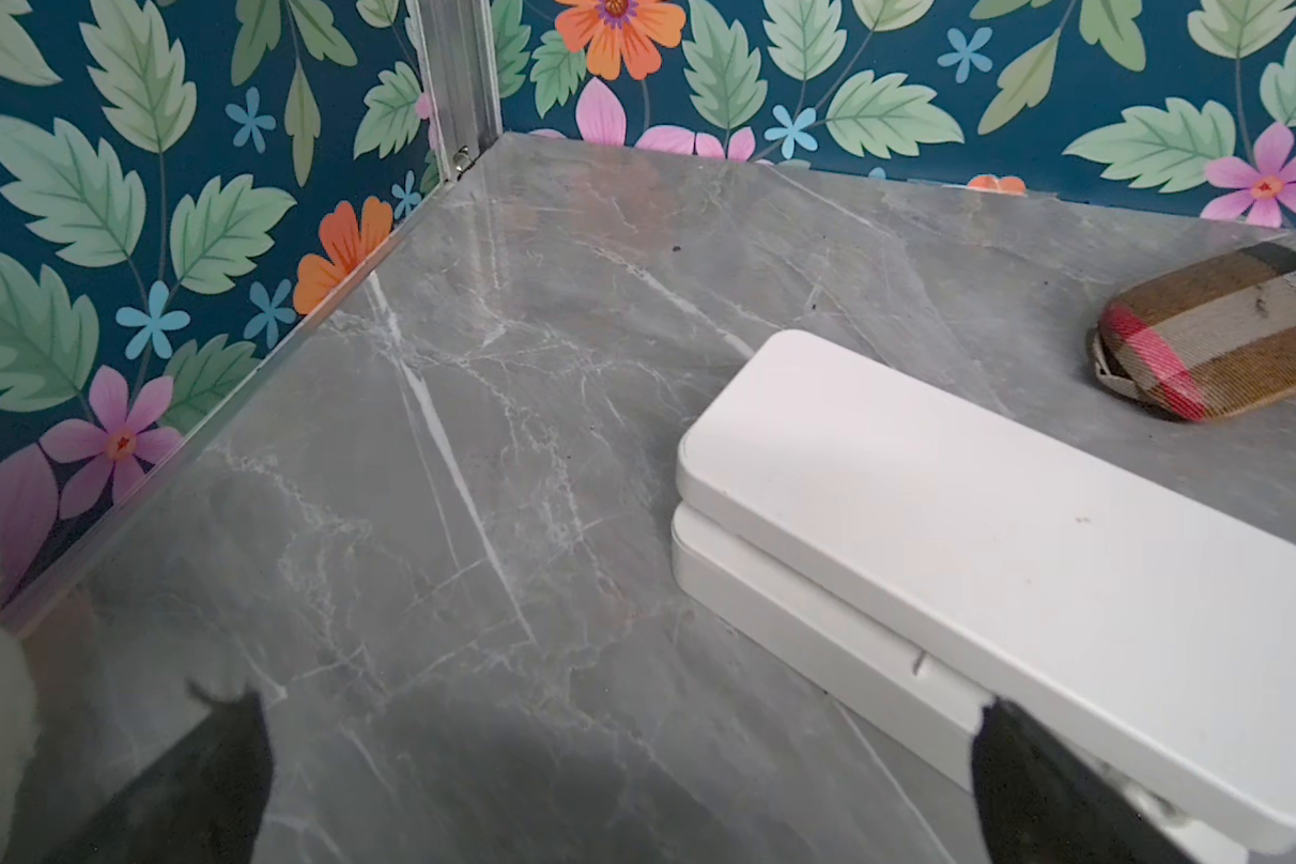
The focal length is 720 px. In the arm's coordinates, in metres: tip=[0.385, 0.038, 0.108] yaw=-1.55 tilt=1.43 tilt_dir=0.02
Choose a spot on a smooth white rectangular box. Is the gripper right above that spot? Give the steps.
Smooth white rectangular box: at (1005, 572)
Where the gripper would land: below the image
Gap right in the image ~ 0.086 m
Gap up in the image ~ 0.056 m
Image right, in the arm's axes = (cos(yaw), sin(yaw)) = (cos(-1.55), sin(-1.55)) = (0.021, -1.000)
Image up, in the arm's axes = (-sin(yaw), cos(yaw)) = (1.000, 0.021)
Move = gap right * image right + gap up * image up = 0.086 * (0.021, -1.000) + 0.056 * (1.000, 0.021) = (0.058, -0.085) m
New position = tip + move = (0.385, 0.038) + (0.058, -0.085) = (0.443, -0.047) m
Distance to move = sqrt(0.058**2 + (-0.085)**2) = 0.103 m
Lined up (within 0.02 m)? 0.103 >= 0.02, so no
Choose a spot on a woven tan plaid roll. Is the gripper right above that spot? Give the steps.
Woven tan plaid roll: at (1281, 334)
Where the gripper would land: below the image
Gap right in the image ~ 0.237 m
Gap up in the image ~ 0.164 m
Image right, in the arm's axes = (cos(yaw), sin(yaw)) = (cos(-1.55), sin(-1.55)) = (0.021, -1.000)
Image up, in the arm's axes = (-sin(yaw), cos(yaw)) = (1.000, 0.021)
Move = gap right * image right + gap up * image up = 0.237 * (0.021, -1.000) + 0.164 * (1.000, 0.021) = (0.169, -0.234) m
New position = tip + move = (0.385, 0.038) + (0.169, -0.234) = (0.554, -0.196) m
Distance to move = sqrt(0.169**2 + (-0.234)**2) = 0.289 m
Lined up (within 0.02 m)? 0.289 >= 0.02, so no
